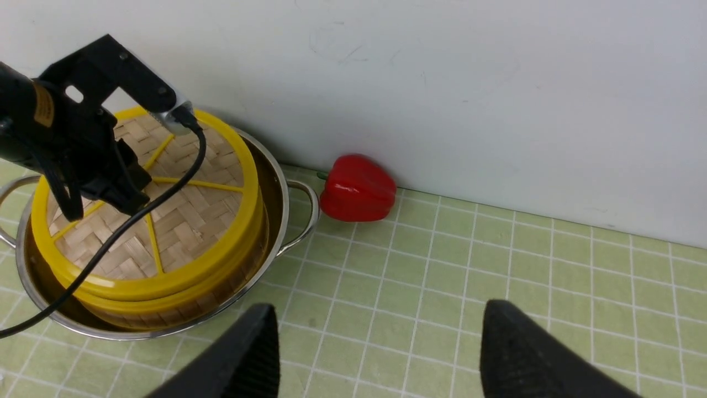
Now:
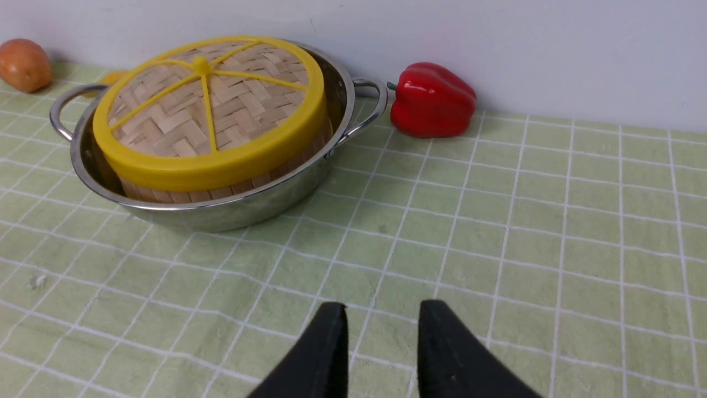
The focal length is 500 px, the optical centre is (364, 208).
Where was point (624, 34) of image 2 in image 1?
[519, 155]
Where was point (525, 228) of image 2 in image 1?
[430, 322]
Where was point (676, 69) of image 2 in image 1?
[560, 181]
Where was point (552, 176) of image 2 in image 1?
[455, 266]
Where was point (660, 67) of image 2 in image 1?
[547, 179]
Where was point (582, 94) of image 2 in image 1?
[485, 188]
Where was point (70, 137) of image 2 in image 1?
[14, 245]
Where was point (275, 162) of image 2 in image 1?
[216, 281]
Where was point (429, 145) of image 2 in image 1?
[354, 229]
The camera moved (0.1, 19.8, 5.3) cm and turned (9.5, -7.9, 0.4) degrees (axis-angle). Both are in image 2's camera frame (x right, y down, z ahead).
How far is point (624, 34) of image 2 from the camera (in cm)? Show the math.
Match in image 1: (519, 155)
Lens distortion: small
Without the rotation = (519, 155) rotated by (-9.5, 7.9, -0.4) degrees = (598, 236)
Shift in y = 236 − 34 = 202 px
Pixels from centre = 236 − 208 = 28 px
Depth = (focal length × move down − pixels from centre × move ahead) ÷ shift = (500 × 19.8 − 28 × 5.3) ÷ 202 = (9900 − 148.4) ÷ 202 = 9751.6 ÷ 202 = 48.3 cm
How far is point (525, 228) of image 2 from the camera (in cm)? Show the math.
Match in image 1: (430, 322)
Lens distortion: small
Without the rotation = (430, 322) rotated by (-9.5, 7.9, -0.4) degrees = (509, 418)
Shift in y = 418 − 228 = 190 px
Pixels from centre = 418 − 208 = 210 px
Depth = (focal length × move down − pixels from centre × move ahead) ÷ shift = (500 × 19.8 − 210 × 5.3) ÷ 190 = (9900 − 1113) ÷ 190 = 8787 ÷ 190 = 46.2 cm
